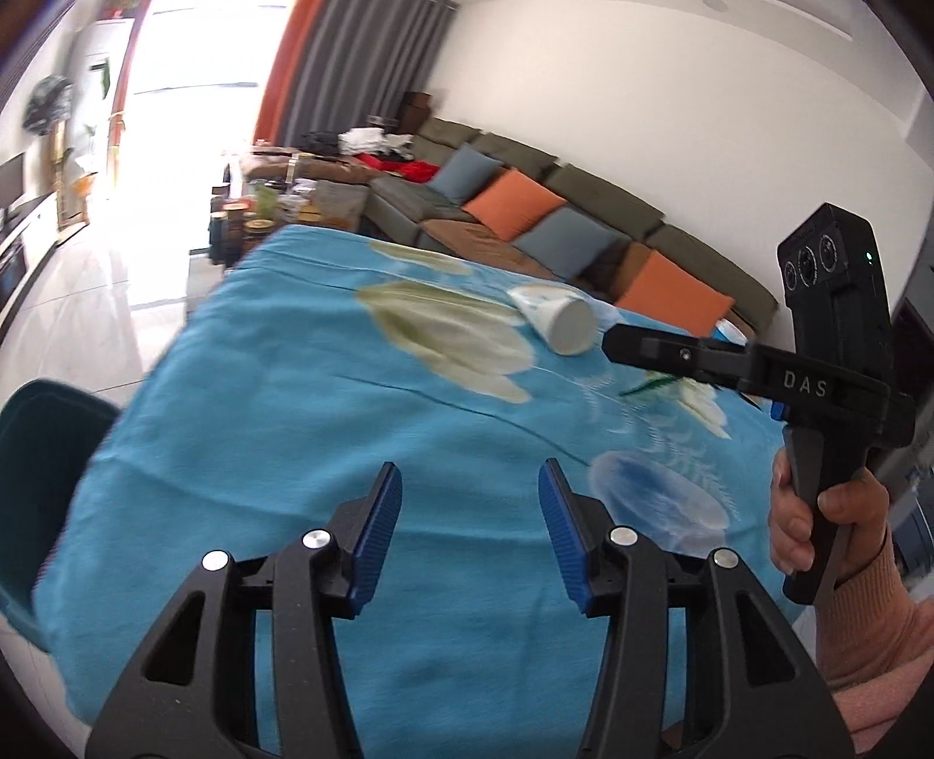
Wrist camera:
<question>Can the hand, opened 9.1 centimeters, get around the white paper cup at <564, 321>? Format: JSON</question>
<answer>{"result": true}</answer>
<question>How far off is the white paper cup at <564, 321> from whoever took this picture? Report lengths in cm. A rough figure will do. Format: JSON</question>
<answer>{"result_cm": 30}</answer>
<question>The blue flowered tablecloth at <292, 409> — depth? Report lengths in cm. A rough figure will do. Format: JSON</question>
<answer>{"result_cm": 17}</answer>
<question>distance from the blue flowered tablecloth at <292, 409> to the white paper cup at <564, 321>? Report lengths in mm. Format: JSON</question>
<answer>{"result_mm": 226}</answer>
